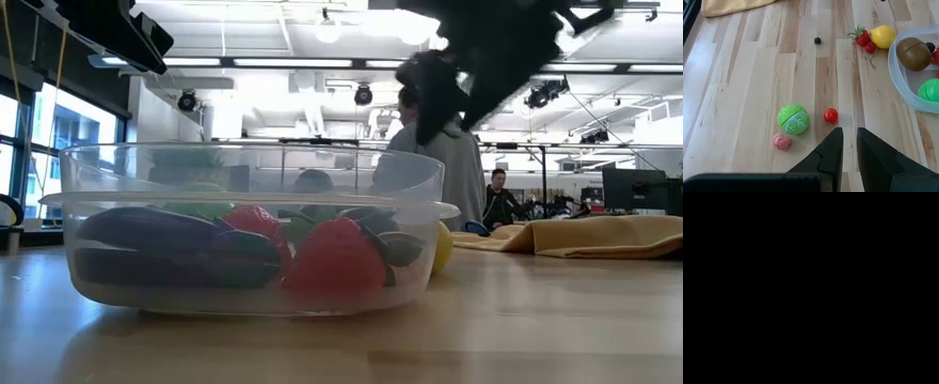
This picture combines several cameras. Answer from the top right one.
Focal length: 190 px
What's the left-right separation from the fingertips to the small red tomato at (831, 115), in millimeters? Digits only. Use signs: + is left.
19

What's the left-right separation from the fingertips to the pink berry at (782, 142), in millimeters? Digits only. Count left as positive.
94

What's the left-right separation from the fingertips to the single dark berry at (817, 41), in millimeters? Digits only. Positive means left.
52

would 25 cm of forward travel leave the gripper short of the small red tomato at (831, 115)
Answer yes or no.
no

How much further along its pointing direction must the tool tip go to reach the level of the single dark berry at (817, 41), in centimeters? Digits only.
31.8

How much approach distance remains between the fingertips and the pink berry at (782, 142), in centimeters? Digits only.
15.3

